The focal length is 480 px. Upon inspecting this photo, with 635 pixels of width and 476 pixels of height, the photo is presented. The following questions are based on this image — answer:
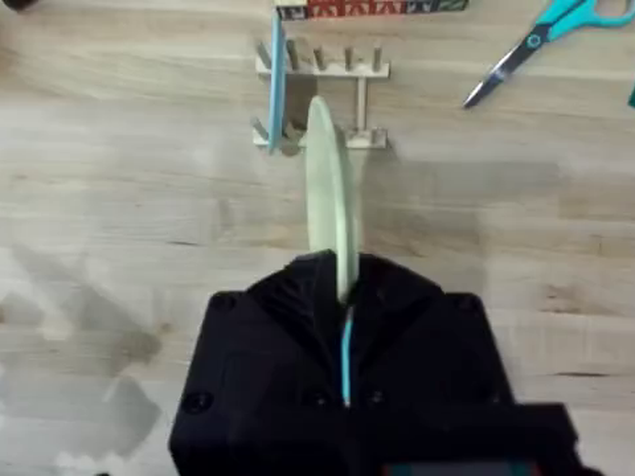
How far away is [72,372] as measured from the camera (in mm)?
491

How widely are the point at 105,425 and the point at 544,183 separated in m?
0.490

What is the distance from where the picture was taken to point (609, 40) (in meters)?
0.451

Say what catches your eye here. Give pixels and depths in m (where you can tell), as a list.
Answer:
- cream plate (324,198)
- dish rack (361,103): 0.459 m

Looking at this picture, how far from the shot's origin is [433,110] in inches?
18.24

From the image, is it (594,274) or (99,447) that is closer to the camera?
(594,274)

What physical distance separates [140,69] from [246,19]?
0.379 feet

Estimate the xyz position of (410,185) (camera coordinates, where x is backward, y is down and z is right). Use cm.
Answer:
(-46.6, -5.1, 9.1)

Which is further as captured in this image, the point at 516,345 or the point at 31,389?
the point at 31,389

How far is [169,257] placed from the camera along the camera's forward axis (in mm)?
483

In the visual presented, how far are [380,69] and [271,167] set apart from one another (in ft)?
0.456

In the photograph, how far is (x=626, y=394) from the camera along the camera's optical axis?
1.485 feet

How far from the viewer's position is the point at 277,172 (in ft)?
1.558

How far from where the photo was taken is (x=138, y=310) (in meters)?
0.486

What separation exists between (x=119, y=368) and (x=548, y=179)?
0.457m

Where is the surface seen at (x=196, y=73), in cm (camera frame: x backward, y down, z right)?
(-48.0, -16.2, -11.8)

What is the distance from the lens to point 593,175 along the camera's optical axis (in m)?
0.453
